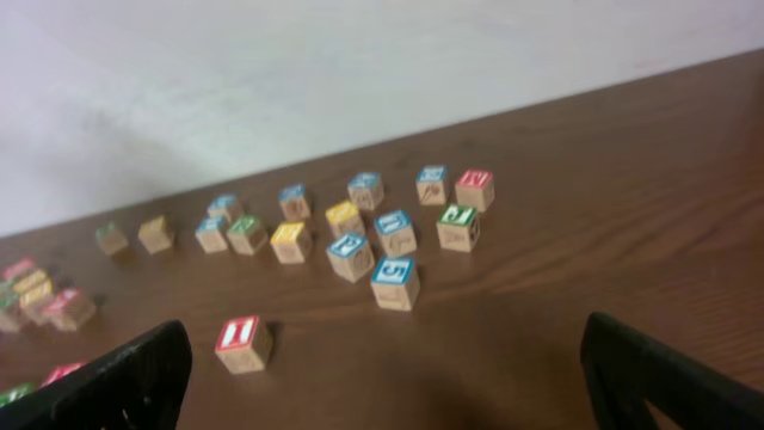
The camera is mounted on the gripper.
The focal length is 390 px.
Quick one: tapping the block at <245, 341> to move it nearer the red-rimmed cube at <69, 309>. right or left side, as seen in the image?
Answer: right
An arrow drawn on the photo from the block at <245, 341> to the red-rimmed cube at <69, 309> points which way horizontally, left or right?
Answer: left
